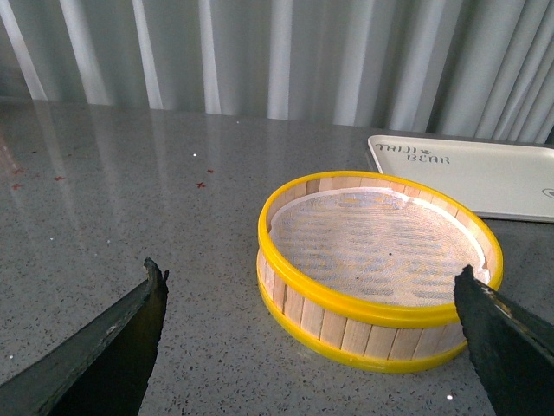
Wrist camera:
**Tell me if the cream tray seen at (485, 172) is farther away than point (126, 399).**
yes

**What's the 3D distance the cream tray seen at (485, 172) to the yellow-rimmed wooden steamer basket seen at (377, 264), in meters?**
0.390 m

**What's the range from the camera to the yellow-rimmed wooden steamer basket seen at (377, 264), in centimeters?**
33.5 cm

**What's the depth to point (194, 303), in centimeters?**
31.7 cm

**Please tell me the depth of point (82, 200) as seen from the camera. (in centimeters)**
45.6 cm

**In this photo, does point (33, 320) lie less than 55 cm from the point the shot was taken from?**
yes

